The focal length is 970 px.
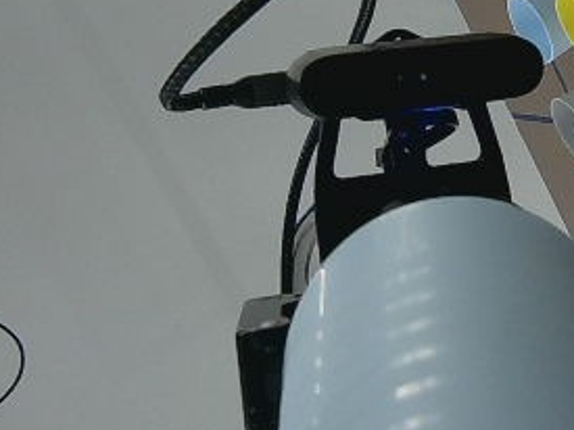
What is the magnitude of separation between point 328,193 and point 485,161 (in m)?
0.056

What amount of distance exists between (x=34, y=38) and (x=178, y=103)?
1.606 m

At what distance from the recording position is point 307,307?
0.571ft

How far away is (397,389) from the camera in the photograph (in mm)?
134

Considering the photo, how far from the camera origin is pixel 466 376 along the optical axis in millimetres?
131

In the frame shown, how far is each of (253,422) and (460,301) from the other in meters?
0.113

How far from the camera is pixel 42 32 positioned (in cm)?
191.4

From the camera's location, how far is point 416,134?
33.2cm

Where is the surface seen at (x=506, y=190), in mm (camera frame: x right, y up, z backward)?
(71, 8, -312)

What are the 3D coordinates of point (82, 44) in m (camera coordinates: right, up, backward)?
(-0.395, 0.332, -1.932)

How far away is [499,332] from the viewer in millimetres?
139

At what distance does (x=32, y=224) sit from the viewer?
78.57 inches

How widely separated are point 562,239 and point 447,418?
57 mm

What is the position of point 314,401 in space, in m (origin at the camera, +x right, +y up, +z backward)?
(0.004, -0.028, -0.147)

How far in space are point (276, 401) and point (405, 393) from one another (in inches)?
4.30

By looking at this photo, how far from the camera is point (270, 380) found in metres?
0.238

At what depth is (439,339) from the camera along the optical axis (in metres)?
0.140

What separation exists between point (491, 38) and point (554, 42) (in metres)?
0.612
